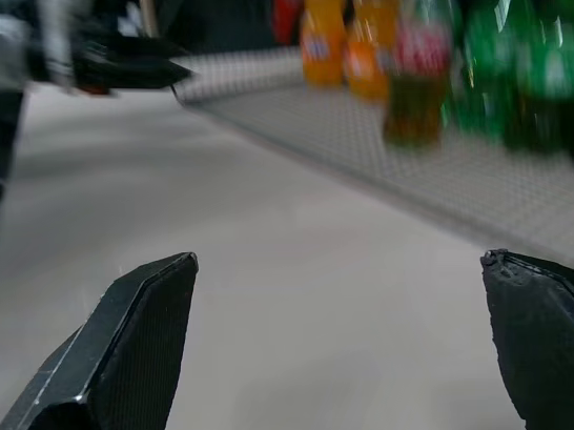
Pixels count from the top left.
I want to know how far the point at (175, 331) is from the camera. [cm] 8.5 cm.
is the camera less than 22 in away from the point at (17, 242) Yes.
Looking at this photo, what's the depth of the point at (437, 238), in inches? 9.3 in.
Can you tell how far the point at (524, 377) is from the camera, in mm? 78 mm.
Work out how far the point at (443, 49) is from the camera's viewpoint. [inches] 13.9 in.
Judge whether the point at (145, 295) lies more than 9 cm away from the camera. No.
